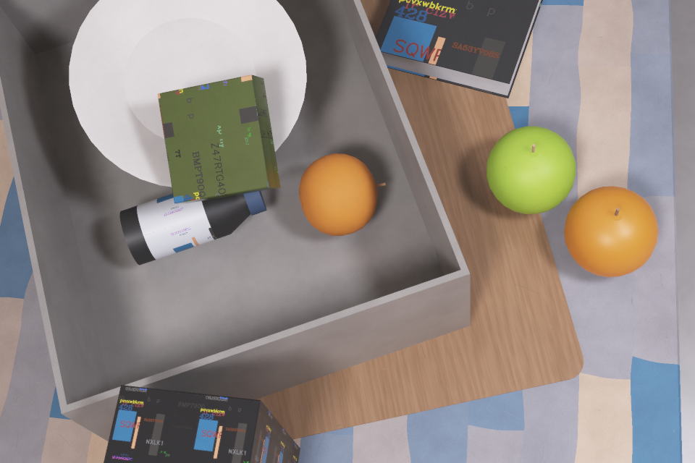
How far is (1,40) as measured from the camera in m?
0.85

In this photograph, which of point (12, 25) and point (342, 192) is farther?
point (12, 25)

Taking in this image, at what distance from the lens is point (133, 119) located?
0.81m

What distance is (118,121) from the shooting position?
80.1cm

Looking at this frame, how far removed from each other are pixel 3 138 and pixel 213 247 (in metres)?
0.24

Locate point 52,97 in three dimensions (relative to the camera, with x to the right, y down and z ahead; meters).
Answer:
(-0.277, -0.126, 0.936)

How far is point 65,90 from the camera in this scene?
93.7cm

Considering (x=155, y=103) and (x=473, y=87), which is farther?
(x=473, y=87)

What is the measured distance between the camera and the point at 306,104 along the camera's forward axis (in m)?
0.90

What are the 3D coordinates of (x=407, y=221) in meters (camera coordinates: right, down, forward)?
(0.051, -0.009, 0.845)

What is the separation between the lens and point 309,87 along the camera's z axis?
0.91 m

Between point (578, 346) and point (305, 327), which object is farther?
point (578, 346)

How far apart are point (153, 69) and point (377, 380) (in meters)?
0.31

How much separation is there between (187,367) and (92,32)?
29.3cm

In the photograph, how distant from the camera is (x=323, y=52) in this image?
921 millimetres

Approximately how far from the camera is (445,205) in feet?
2.79

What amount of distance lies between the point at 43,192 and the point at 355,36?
0.30 m
